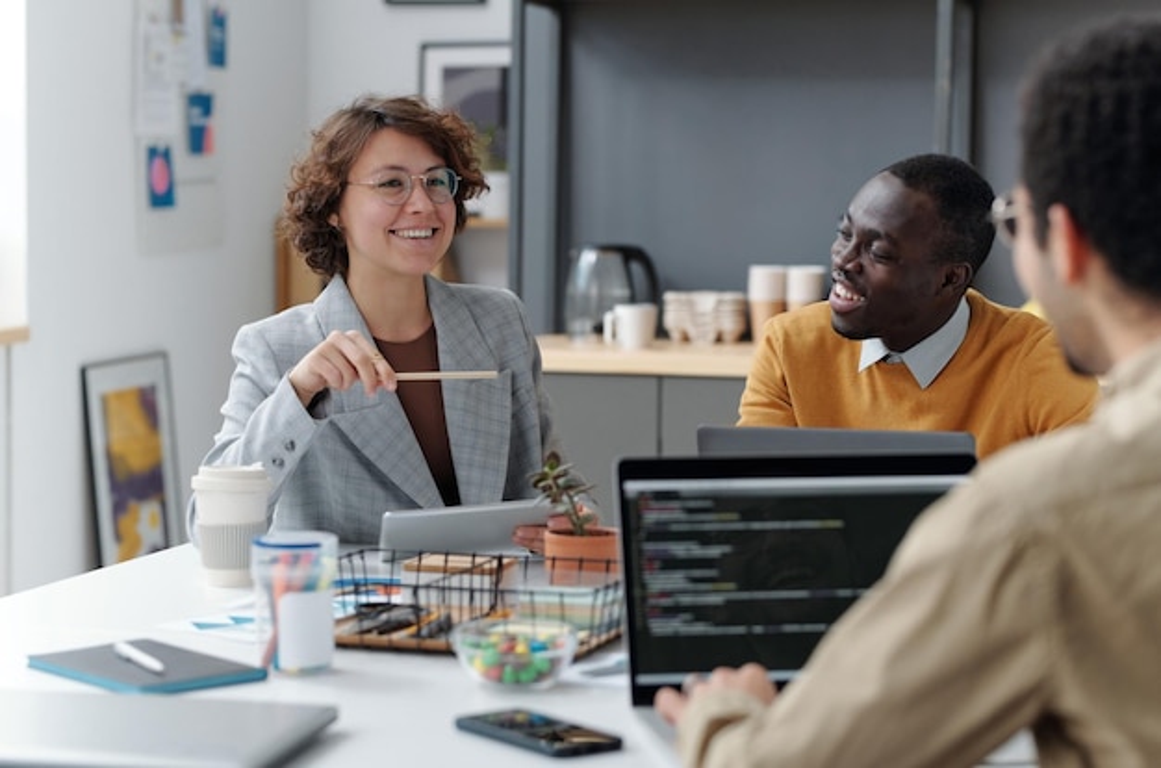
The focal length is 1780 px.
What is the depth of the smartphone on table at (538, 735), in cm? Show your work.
Endpoints: (455, 721), (621, 747)
Real size ≈ 15.1 cm
Size in the image = √((621 - 455)² + (747 - 721)²) = 168 px
Depth = focal length × real size / size in the image = 1780 × 15.1 / 168 = 160.0 cm
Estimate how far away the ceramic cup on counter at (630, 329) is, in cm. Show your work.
Endpoints: (602, 325), (657, 325)
Real size ≈ 13.5 cm
Size in the image = 657 - 602 = 55 px
Depth = focal length × real size / size in the image = 1780 × 13.5 / 55 = 436.9 cm
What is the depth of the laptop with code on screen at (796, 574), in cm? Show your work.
Endpoints: (617, 466), (975, 466)
Real size ≈ 33.5 cm
Size in the image = 975 - 617 = 358 px
Depth = focal length × real size / size in the image = 1780 × 33.5 / 358 = 166.6 cm
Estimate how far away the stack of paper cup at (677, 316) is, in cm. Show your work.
Endpoints: (677, 290), (676, 341)
Real size ≈ 13.0 cm
Size in the image = √((677 - 676)² + (341 - 290)²) = 51 px
Depth = focal length × real size / size in the image = 1780 × 13.0 / 51 = 453.7 cm
